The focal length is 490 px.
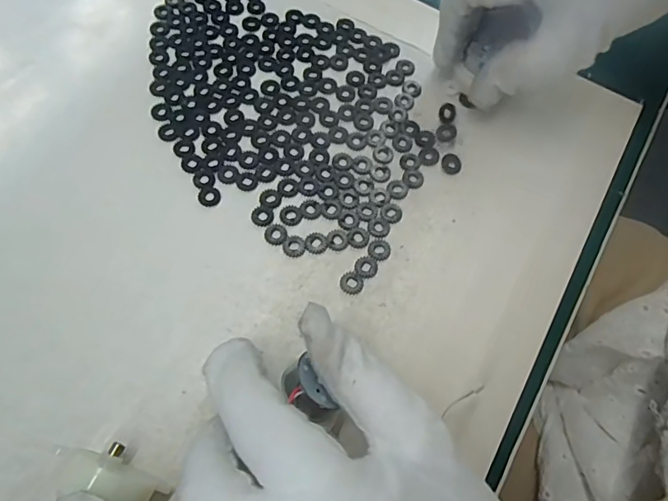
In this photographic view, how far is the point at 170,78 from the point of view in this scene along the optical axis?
0.270m

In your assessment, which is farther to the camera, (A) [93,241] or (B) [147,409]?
(A) [93,241]

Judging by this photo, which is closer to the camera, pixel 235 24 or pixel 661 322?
pixel 235 24

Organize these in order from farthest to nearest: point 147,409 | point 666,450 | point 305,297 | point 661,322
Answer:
point 661,322 > point 666,450 > point 305,297 > point 147,409

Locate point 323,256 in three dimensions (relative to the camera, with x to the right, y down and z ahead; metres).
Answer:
(-0.005, 0.003, 0.233)

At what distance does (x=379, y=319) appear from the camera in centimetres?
22.1

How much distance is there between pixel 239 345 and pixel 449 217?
12.0 cm

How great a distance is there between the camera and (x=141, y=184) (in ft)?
0.791

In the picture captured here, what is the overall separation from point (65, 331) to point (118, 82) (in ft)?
0.438

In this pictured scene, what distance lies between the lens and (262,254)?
9.14 inches

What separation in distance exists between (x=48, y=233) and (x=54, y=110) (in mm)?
69

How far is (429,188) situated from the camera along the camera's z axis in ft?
0.817

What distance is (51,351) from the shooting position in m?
0.211

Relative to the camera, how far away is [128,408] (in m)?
0.203

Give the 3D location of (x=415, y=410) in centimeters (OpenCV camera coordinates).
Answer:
(2.8, 5.5, 17.0)

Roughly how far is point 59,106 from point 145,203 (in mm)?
75

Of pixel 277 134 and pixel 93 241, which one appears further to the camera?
pixel 277 134

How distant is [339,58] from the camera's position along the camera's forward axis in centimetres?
27.9

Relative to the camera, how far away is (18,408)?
0.203 m

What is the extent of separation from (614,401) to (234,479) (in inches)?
12.05

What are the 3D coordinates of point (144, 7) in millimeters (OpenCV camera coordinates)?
(-109, -140, 288)

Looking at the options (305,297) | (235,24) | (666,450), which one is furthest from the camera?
(235,24)

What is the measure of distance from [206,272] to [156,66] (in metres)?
0.125
